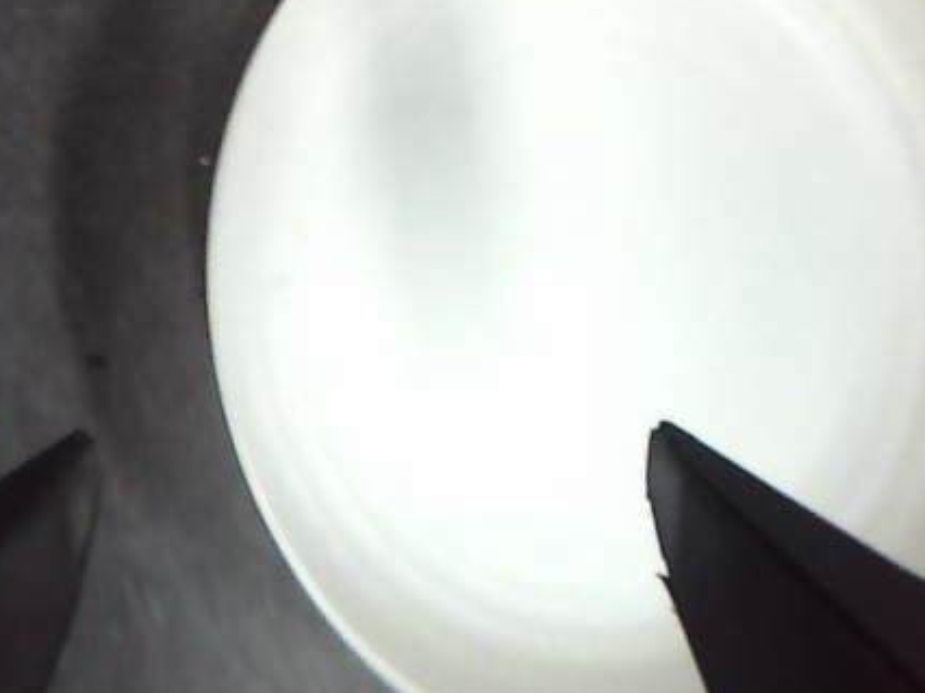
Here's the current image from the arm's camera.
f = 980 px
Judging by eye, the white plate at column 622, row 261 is 234 mm from the camera.
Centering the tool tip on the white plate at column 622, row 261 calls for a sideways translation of 57 mm right.
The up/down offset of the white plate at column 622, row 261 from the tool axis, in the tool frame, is 21 mm down.
